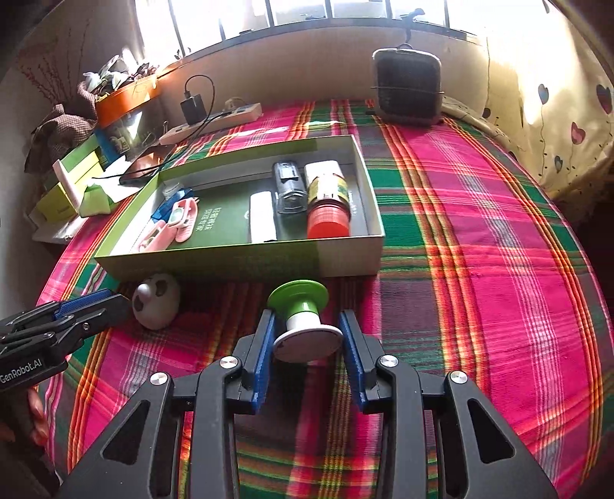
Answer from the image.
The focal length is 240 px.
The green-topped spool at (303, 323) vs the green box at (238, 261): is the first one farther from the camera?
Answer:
No.
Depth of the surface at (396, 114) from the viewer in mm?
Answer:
Approximately 309 millimeters.
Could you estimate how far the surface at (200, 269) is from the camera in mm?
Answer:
Approximately 150 millimeters.
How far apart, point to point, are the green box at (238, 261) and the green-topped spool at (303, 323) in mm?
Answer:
Approximately 63 millimeters.
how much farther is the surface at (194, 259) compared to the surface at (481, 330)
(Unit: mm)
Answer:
Approximately 33 millimeters.
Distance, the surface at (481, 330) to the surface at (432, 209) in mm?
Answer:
Approximately 111 millimeters.
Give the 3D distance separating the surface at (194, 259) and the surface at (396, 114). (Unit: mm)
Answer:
Approximately 359 millimeters.
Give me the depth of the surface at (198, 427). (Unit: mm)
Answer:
Approximately 45 millimeters.
